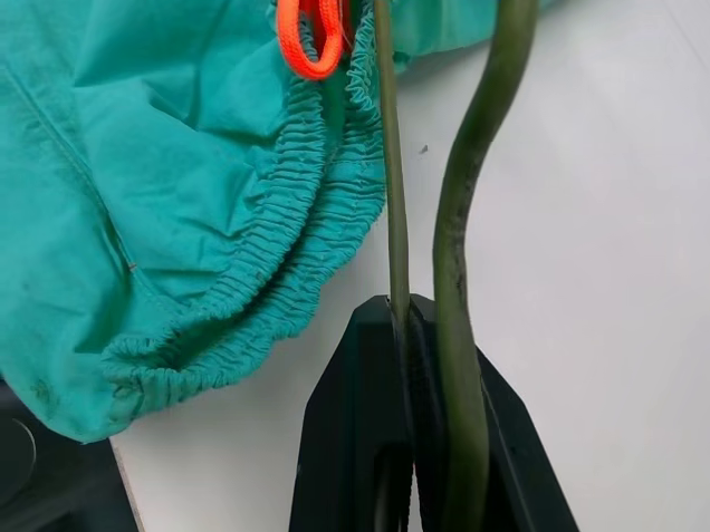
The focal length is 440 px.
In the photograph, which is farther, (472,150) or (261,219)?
(261,219)

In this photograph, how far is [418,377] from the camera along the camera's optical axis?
0.07 metres

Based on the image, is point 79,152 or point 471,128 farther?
point 79,152

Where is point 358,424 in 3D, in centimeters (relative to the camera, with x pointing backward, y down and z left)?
(-6.1, 2.2, -0.1)

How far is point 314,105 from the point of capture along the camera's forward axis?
0.341 feet

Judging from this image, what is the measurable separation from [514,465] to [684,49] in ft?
1.12

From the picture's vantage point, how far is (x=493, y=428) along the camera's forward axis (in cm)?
6.3

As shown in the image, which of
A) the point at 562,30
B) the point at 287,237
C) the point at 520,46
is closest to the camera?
the point at 520,46

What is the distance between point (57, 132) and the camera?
12.3 centimetres

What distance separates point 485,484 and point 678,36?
349 mm

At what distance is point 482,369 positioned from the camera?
0.227ft

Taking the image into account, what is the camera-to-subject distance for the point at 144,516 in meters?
0.14

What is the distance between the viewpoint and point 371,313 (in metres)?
0.08

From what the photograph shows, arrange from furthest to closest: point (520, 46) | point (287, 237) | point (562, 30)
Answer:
point (562, 30) > point (287, 237) > point (520, 46)

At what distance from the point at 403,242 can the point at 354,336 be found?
0.080 feet

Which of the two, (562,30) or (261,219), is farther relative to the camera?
(562,30)

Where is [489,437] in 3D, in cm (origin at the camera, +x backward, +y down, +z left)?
(-6.2, 2.4, -1.9)

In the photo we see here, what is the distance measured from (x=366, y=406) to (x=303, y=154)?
0.213 feet

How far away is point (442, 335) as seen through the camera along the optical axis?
68 millimetres

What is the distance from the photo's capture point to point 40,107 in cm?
12.4

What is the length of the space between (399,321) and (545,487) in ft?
0.11

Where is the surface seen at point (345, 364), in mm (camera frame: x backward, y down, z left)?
(-71, 16, 2)

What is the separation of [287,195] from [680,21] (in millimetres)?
331
